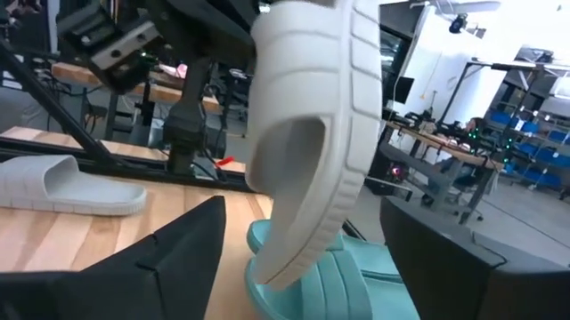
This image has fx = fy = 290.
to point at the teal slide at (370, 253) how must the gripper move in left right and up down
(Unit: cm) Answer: 12.5 centimeters right, 24.5 centimeters down.
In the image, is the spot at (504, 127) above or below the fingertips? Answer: Above.
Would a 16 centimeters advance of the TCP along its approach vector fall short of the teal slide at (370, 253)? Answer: Yes.
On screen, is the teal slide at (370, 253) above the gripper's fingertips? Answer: No.
